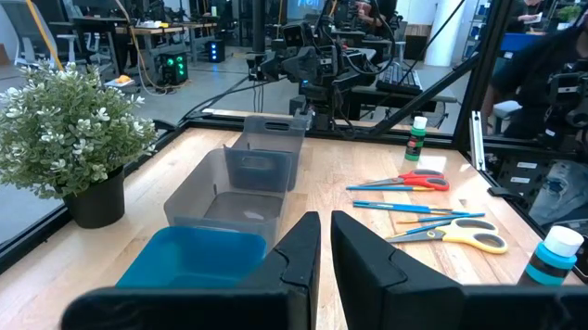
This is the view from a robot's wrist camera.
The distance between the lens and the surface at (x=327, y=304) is 0.34 m.
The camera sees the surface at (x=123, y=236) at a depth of 0.42 m.
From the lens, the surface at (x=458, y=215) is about 0.50 m away.
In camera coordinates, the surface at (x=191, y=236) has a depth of 0.35 m.
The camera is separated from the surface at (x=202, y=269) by 0.37 m.
